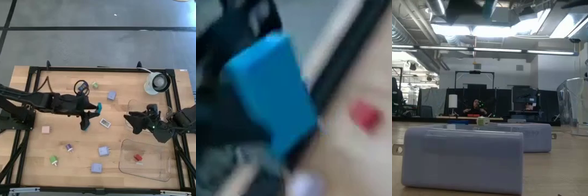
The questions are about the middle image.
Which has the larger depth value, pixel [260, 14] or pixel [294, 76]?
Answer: Pixel [260, 14].
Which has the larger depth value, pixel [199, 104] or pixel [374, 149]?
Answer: Pixel [374, 149].
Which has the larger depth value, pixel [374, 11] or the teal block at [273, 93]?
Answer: Pixel [374, 11].
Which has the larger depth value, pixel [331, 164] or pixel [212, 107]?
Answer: Pixel [331, 164].
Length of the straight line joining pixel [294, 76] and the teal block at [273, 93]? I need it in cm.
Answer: Roughly 1.6 centimetres.
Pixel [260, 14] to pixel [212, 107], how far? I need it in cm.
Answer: Roughly 10.4 centimetres.
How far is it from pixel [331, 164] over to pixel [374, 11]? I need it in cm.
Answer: Roughly 31.8 centimetres.
